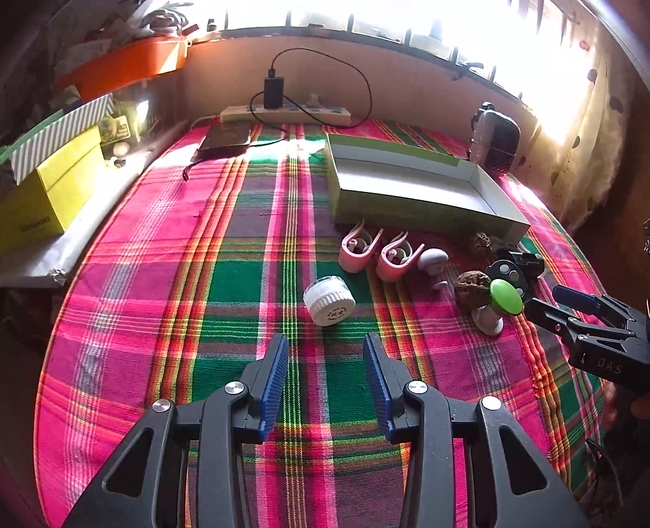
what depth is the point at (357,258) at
Approximately 17.1cm
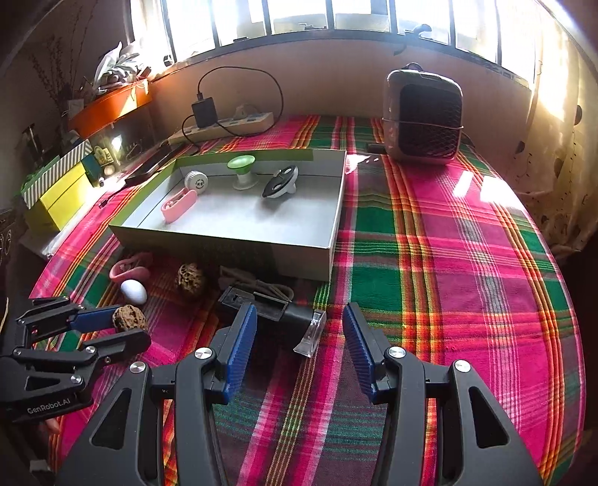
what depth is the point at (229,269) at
Approximately 16.2cm
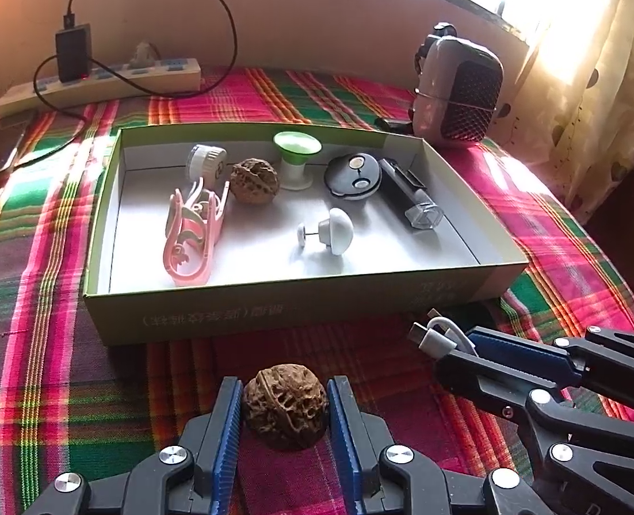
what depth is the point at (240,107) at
Approximately 34.1cm
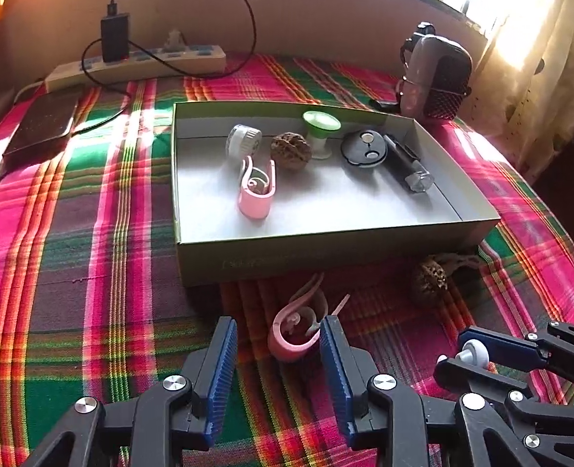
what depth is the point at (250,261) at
Approximately 14.6cm
